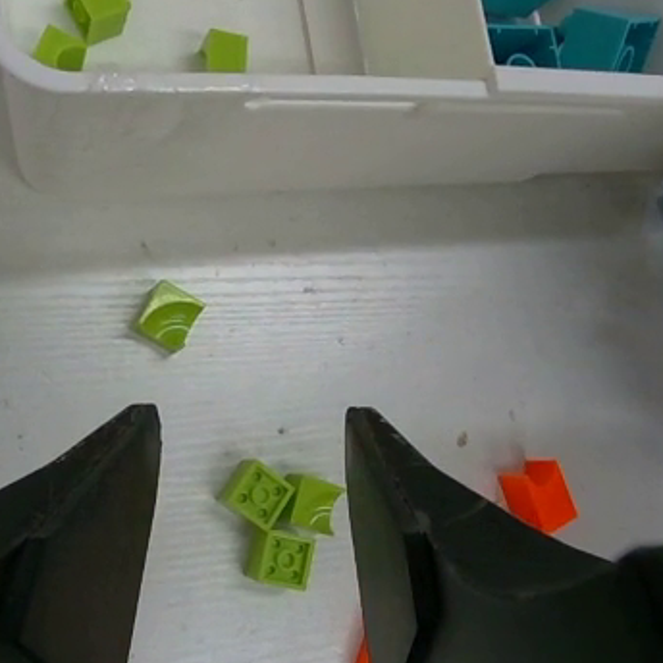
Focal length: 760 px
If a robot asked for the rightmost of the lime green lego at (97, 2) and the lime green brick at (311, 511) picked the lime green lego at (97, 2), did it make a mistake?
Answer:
Yes
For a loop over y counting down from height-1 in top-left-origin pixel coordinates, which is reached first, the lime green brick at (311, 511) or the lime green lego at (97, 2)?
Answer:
The lime green brick
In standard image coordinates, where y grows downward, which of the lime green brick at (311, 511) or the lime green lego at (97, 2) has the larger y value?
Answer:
The lime green brick
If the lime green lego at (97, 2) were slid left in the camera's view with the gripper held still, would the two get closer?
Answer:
No
